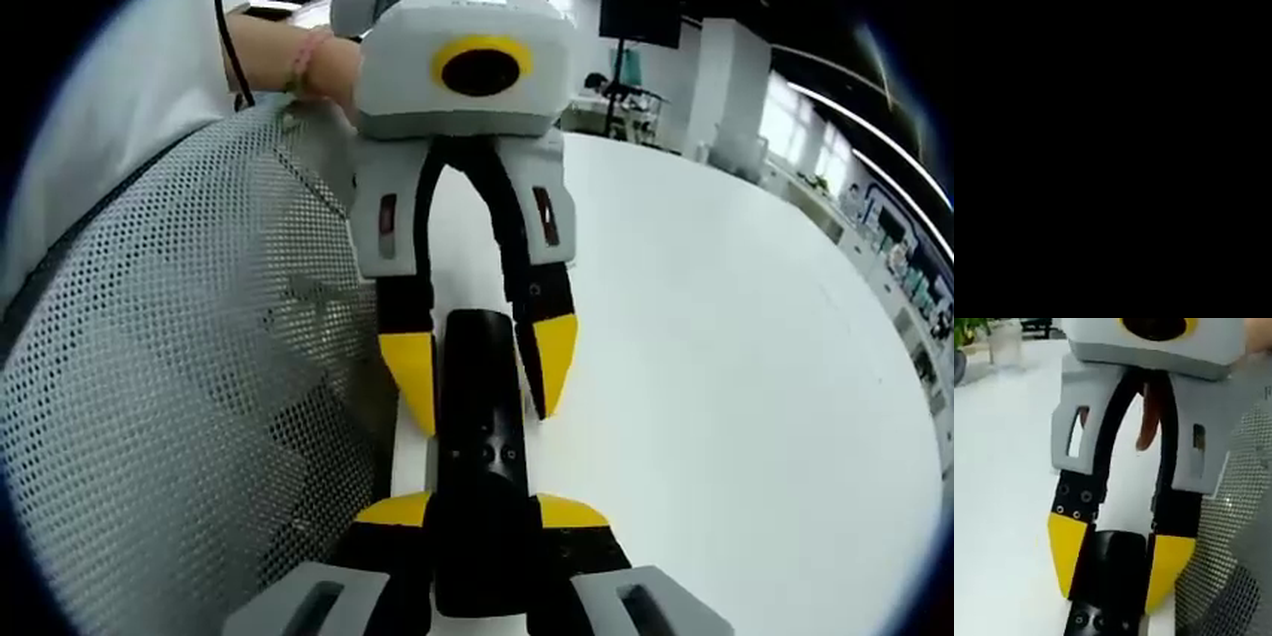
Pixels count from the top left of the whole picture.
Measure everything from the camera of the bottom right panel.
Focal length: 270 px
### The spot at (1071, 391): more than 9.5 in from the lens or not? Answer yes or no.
no

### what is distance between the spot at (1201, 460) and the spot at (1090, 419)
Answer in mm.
60 mm

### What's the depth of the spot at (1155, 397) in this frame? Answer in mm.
156 mm

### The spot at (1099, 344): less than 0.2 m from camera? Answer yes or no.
yes

